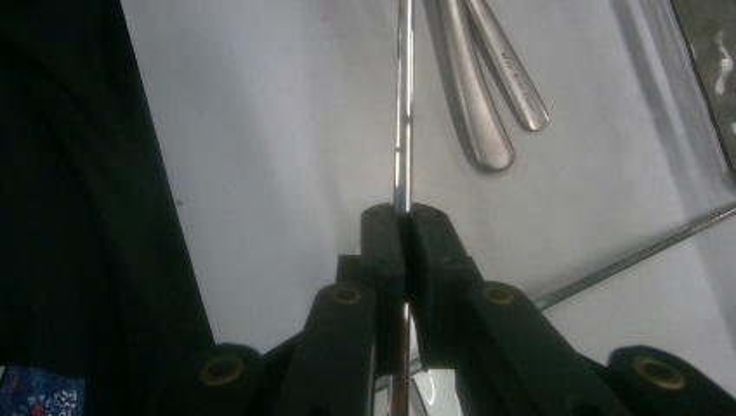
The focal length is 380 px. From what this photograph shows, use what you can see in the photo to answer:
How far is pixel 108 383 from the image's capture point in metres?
0.210

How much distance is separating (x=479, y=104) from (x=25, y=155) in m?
0.243

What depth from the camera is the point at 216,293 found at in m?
0.164

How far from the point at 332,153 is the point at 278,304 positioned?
0.070 meters

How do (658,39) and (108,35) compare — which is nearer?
(658,39)

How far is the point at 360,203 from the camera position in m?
0.168

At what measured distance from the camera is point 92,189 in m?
0.218

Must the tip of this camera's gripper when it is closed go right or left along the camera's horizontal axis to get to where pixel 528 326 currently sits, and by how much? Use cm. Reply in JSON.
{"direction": "right", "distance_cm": 1.6}

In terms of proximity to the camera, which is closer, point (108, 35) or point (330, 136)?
point (330, 136)

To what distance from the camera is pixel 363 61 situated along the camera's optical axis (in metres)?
0.172

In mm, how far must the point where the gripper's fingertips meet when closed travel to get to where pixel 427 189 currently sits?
61

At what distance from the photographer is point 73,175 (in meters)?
0.216

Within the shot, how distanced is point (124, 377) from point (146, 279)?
0.057m

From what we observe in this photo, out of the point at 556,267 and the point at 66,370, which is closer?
the point at 556,267

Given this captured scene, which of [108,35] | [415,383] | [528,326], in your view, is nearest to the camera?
[528,326]

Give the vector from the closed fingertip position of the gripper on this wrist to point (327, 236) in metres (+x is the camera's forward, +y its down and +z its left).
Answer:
(0.054, 0.006, 0.027)

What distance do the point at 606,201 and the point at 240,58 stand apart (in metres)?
0.179

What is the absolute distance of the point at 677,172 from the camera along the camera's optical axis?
0.172 metres

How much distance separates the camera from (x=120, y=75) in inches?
8.71

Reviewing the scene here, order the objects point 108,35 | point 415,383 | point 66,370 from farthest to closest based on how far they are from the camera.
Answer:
point 108,35, point 66,370, point 415,383

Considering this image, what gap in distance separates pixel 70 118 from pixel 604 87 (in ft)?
0.949

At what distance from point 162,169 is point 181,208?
2.0cm

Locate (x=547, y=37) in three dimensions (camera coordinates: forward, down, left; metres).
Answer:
(0.174, -0.080, -0.084)

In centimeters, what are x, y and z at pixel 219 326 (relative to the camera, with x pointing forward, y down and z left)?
(16.3, 5.2, 6.4)

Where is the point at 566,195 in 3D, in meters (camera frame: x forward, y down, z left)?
(0.170, -0.006, -0.090)

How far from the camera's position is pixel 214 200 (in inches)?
6.55

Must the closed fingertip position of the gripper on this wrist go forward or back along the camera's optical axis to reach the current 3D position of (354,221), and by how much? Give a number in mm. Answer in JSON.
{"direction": "forward", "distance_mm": 55}
